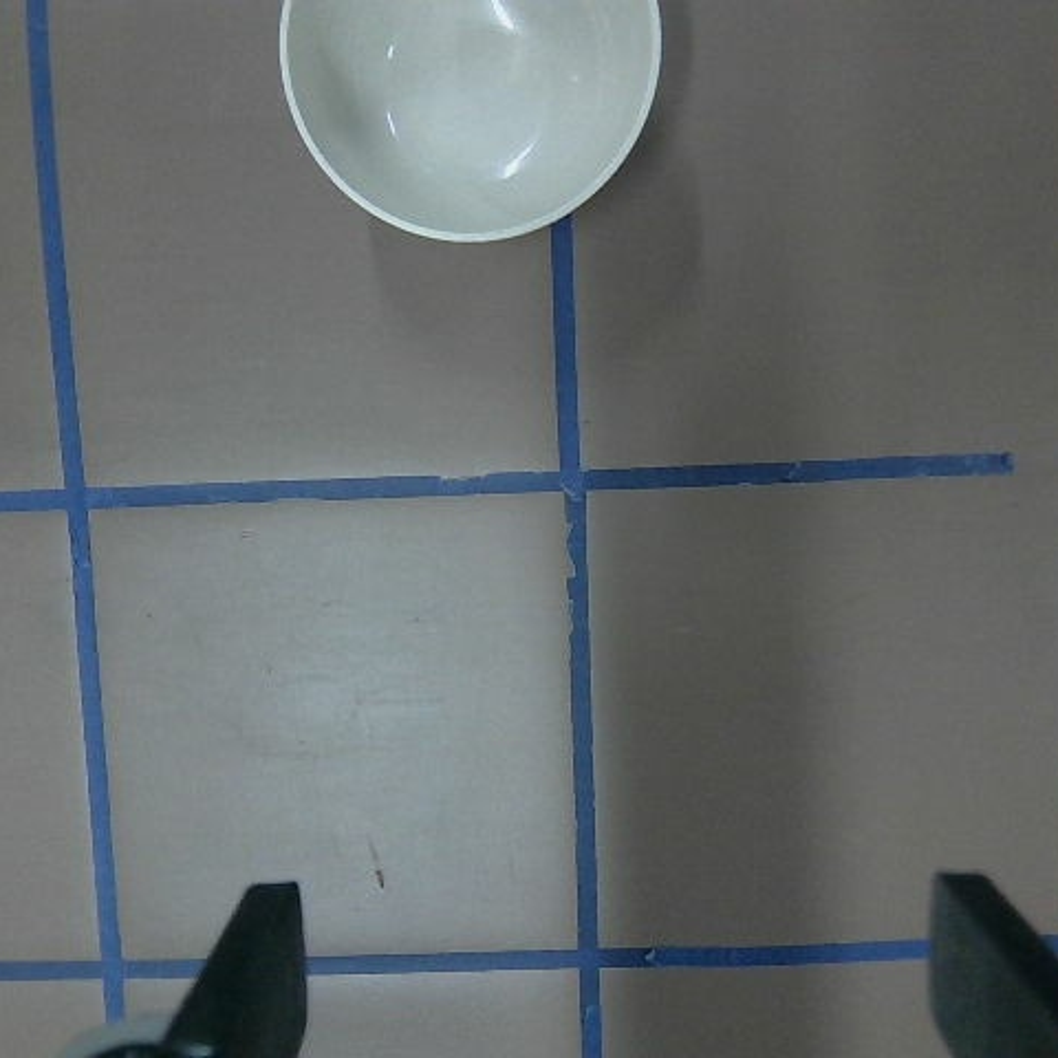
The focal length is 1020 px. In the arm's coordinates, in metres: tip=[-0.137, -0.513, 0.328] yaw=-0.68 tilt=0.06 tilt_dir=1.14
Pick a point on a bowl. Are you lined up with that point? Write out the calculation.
Bowl: pixel (468, 120)
Going straight down, the gripper lands at: (573, 615)
Gap right in the picture ≈ -0.042 m
Gap up in the picture ≈ 0.231 m
Picture right, in the arm's axes = (cos(yaw), sin(yaw)) = (cos(-0.68), sin(-0.68)) = (0.778, -0.629)
Picture up, in the arm's axes = (-sin(yaw), cos(yaw)) = (0.629, 0.778)
Move = gap right × picture right + gap up × picture up = -0.042 × (0.778, -0.629) + 0.231 × (0.629, 0.778) = (0.113, 0.206) m
Target = tip + move = (-0.137, -0.513) + (0.113, 0.206) = (-0.024, -0.307) m
Distance to move = √(0.113² + 0.206²) = 0.235 m
Lined up (within 0.02 m)? 0.235 ≥ 0.02, so no
